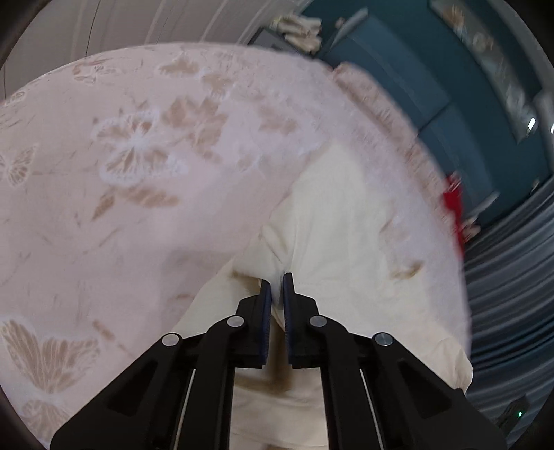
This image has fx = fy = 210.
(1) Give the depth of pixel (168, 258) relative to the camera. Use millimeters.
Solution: 154 mm
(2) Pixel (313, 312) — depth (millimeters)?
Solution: 85 mm
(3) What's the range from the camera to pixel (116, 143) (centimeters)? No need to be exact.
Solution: 16 cm
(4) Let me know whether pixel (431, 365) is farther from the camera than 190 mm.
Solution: yes
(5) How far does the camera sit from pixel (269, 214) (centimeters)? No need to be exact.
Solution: 24 cm
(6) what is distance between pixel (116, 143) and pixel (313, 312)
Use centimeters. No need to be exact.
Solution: 22 cm
